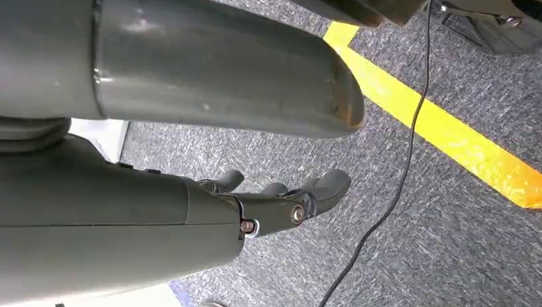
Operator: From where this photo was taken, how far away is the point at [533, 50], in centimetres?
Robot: It's 39.3 cm away.
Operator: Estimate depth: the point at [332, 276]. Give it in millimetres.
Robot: Roughly 626 mm.
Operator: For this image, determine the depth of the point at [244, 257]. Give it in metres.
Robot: Looks like 0.771 m.
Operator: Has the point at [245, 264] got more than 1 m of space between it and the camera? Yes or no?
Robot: no
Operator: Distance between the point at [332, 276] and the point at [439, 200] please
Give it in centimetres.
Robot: It comes to 28.2 cm.
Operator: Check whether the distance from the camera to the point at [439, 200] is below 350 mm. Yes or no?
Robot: no
